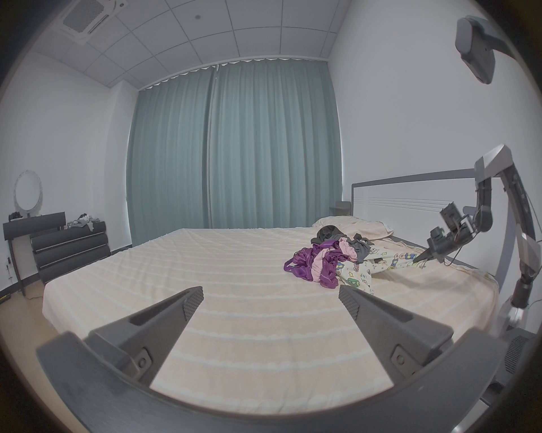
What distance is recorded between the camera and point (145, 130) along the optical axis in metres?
1.67

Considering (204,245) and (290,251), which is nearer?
(290,251)

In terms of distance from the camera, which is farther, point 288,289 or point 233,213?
point 233,213

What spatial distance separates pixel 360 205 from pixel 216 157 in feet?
5.78

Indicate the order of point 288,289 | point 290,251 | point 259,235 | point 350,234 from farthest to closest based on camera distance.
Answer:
point 259,235
point 350,234
point 290,251
point 288,289

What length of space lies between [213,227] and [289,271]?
4.842ft

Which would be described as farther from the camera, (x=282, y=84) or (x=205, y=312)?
(x=282, y=84)

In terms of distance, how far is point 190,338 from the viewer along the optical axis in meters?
0.25

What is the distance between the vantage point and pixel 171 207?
1.79m

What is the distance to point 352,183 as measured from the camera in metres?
1.51

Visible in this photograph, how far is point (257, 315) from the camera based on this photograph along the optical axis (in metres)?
0.35

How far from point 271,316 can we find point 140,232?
8.420 feet

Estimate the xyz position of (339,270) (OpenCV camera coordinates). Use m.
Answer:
(0.260, 0.203, 0.499)

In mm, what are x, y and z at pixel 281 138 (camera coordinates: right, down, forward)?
(140, -970, 1685)

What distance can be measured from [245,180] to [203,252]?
3.730ft

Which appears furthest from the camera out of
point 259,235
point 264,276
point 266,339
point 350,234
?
point 259,235

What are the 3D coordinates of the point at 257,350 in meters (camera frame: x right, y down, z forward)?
(-0.026, 0.278, 0.235)

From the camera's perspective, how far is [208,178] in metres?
1.75

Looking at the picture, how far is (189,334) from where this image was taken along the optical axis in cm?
26.1

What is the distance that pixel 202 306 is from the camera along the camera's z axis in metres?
0.37

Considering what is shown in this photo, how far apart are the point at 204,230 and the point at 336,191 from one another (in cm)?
168.7

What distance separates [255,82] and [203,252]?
2.25m

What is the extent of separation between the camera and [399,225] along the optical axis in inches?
32.17
